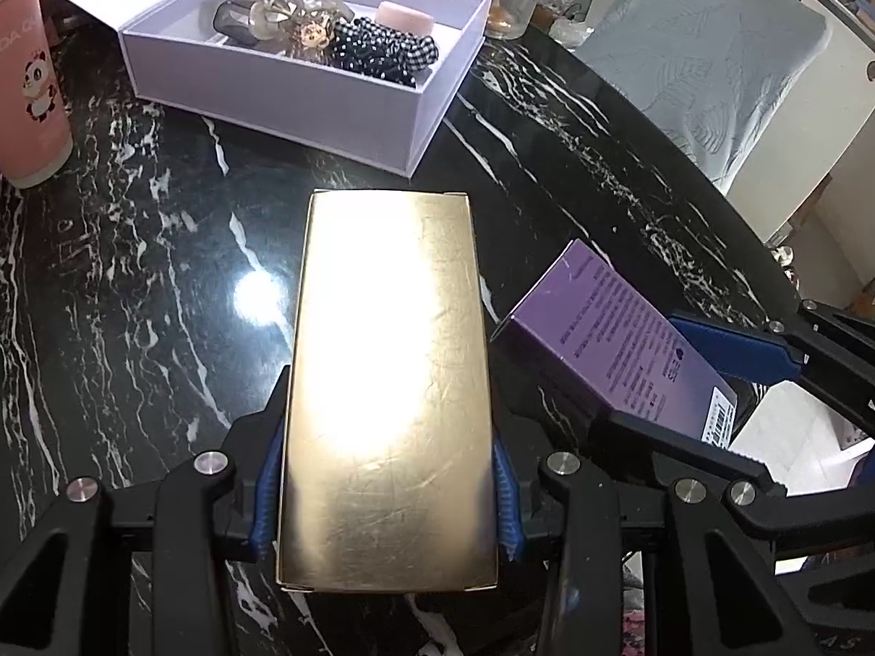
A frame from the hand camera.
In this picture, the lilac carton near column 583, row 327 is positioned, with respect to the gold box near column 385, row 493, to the right.
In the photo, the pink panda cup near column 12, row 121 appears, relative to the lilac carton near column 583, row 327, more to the left.
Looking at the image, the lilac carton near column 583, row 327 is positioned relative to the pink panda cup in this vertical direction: down.
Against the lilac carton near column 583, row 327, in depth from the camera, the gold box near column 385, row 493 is closer.
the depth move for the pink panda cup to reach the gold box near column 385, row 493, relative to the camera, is closer
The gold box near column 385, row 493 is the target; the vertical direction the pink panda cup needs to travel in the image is down.
